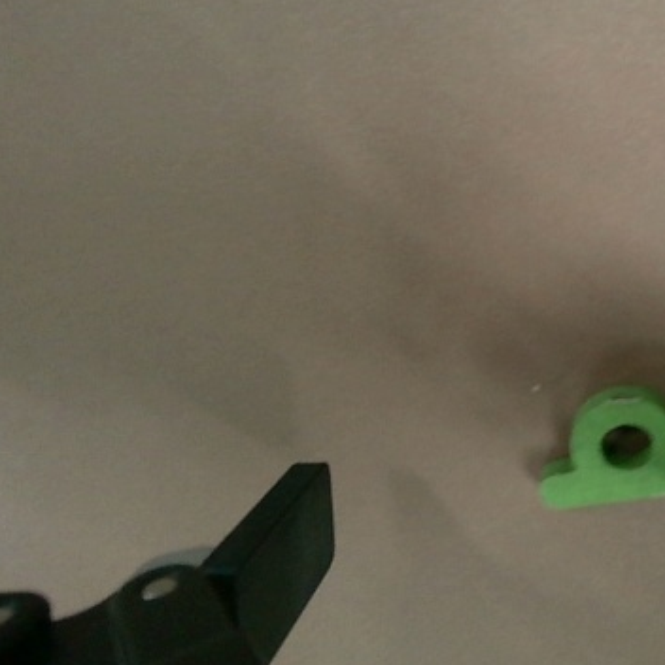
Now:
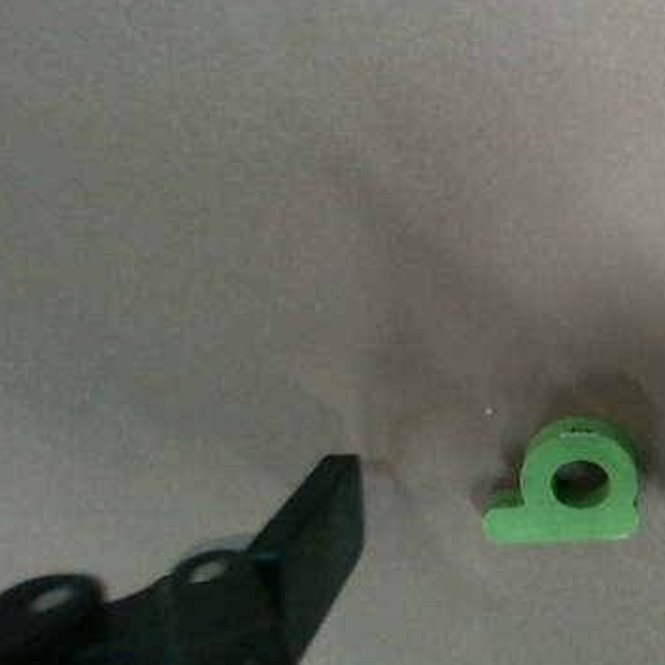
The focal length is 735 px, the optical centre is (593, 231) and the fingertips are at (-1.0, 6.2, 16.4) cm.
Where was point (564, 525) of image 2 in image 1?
[615, 486]
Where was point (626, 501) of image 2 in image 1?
out of view
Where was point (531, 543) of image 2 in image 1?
[586, 506]
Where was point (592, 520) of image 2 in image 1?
[641, 479]
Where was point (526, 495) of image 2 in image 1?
[577, 462]
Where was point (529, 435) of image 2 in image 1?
[576, 406]
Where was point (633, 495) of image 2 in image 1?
out of view
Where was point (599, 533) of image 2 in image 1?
[649, 492]
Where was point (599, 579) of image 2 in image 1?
[652, 535]
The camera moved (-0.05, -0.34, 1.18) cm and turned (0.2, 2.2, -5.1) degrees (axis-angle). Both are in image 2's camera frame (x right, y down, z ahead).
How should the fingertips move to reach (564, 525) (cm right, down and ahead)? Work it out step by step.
Same point in image 1: (615, 486)
Lens distortion: small
Without the rotation = (615, 486) rotated by (-0.2, -2.2, 5.1) degrees = (564, 489)
Disparity in y = 489 - 525 = -36 px
Pixels from centre = 489 - 231 = 258 px
Depth = (focal length * move down - pixels from centre * move ahead) / disparity = (735 * (-0.34) - 258 * 1.18) / (-36) = (-249.9 - 304.44) / (-36) = -554.34 / (-36) = 15.4 cm
Right of the camera = (x - centre x) * depth / focal length = (564 - 593) * 15.4 / 735 = -0.6 cm
Down from the camera = (y - centre y) * depth / focal length = (525 - 231) * 15.4 / 735 = 6.2 cm
Offset = (right, down, depth) - fingertips = (-0.6, 6.2, 15.4) - (-1.0, 6.2, 16.4) = (0.4, 0.0, -1.0) cm
Would closing now pinch that exact spot? yes
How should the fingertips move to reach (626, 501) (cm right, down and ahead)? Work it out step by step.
Same point in image 1: out of view, so can't triangulate
Depth by eye: about 14.6 cm
Right of the camera = (x - centre x) * depth / focal length = (626 - 593) * 14.6 / 735 = 0.7 cm
Down from the camera = (y - centre y) * depth / focal length = (501 - 231) * 14.6 / 735 = 5.4 cm
Offset = (right, down, depth) - fingertips = (0.7, 5.4, 14.6) - (-1.0, 6.2, 16.4) = (1.7, -0.8, -1.8) cm
Would closing now pinch that exact spot? yes
